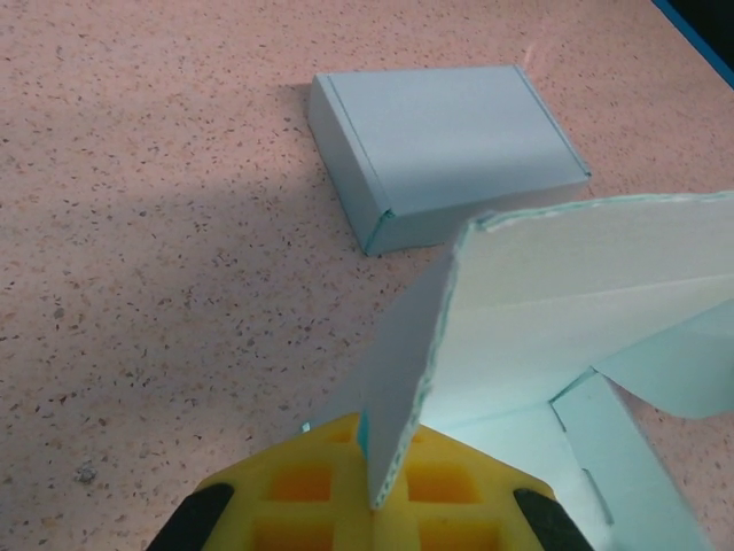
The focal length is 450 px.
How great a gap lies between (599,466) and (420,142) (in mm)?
190

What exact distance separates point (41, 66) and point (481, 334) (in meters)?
0.294

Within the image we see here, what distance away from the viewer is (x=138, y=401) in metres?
0.193

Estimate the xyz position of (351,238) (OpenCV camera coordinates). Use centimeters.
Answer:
(-0.9, -2.1, 26.1)

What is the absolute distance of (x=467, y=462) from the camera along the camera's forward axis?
0.230ft

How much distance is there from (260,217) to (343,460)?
0.650 feet

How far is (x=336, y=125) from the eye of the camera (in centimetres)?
24.7

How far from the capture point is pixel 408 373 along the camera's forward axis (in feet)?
0.203

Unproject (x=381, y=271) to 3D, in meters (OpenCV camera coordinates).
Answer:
(0.008, -0.002, 0.256)

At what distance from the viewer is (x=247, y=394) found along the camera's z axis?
20.6 cm

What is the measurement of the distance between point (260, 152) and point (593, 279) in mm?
221

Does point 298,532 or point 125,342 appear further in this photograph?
point 125,342

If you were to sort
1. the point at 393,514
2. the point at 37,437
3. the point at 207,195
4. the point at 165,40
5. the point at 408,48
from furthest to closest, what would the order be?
the point at 408,48
the point at 165,40
the point at 207,195
the point at 37,437
the point at 393,514

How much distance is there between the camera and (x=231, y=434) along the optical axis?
197mm

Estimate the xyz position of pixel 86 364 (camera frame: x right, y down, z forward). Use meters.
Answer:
(-0.123, 0.039, 0.194)

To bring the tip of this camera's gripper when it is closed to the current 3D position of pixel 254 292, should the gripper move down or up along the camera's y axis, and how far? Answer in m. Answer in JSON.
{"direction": "up", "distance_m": 0.025}

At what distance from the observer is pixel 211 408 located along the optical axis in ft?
0.655

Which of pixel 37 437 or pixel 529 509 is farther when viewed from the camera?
pixel 37 437

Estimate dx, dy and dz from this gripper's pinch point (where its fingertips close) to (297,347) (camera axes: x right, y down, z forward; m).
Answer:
(-0.036, 0.002, 0.130)

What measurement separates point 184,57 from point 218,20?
4.8cm

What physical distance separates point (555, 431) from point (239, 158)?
230 mm

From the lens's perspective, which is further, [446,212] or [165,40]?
[165,40]

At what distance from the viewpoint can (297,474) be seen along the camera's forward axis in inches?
2.76

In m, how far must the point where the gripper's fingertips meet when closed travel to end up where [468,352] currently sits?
0.042

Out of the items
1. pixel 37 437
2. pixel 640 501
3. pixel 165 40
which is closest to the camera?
pixel 37 437

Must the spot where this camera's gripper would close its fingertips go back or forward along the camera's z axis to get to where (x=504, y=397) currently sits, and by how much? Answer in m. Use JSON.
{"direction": "forward", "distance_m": 0.099}

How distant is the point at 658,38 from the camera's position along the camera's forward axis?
0.488m
